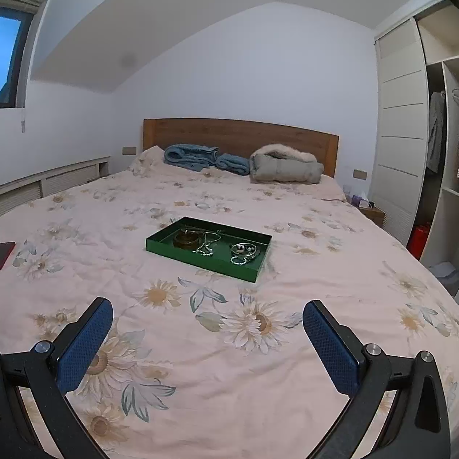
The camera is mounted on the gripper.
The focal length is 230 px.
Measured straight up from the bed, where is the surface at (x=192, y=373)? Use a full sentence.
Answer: Relative to the bed, the height of the surface at (x=192, y=373) is 0.0in.
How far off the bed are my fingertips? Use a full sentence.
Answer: The tool tip's height over the bed is 8.1in.
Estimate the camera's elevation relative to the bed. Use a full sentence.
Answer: The camera is 11.5in above the bed.
